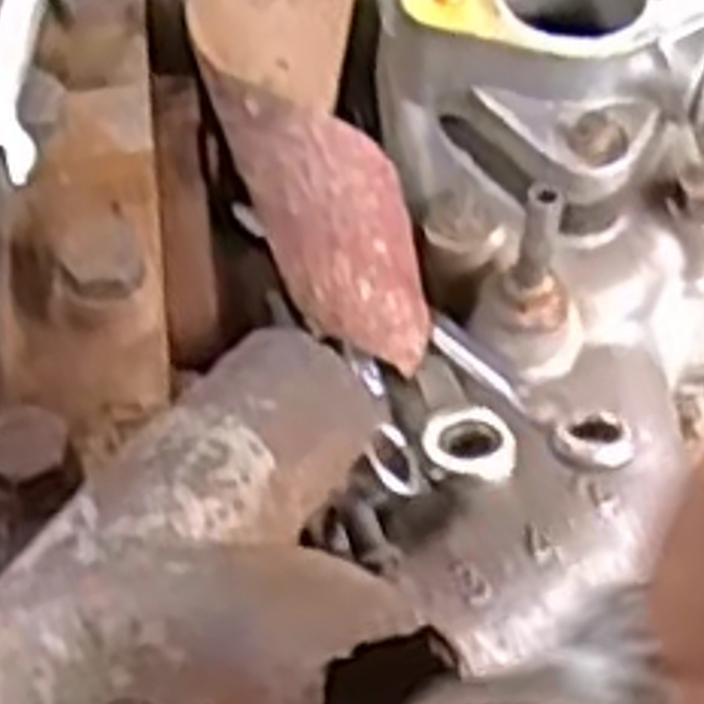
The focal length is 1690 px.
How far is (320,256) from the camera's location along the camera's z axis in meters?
0.416

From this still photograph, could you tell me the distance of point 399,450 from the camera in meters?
0.393

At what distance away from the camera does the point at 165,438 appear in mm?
333

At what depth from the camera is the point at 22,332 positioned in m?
0.411

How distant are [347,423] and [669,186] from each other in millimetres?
135

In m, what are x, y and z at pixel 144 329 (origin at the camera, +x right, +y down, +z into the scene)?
(-0.051, -0.006, 0.411)

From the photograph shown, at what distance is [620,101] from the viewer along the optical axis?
422mm

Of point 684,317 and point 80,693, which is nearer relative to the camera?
point 80,693

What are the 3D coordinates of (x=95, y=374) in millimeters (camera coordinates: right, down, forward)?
(-62, 6, 407)

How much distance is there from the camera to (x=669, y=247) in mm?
437

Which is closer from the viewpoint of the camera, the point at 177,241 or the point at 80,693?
the point at 80,693

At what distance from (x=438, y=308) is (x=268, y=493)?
0.380 ft

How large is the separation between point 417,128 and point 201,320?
78 millimetres

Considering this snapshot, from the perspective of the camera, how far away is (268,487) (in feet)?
1.082

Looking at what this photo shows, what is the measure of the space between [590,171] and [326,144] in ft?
0.215

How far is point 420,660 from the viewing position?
0.268 meters

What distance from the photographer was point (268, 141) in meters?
0.422

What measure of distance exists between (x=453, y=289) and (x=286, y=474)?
0.112 metres

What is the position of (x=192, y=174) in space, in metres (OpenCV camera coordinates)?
(-0.043, -0.047, 0.451)
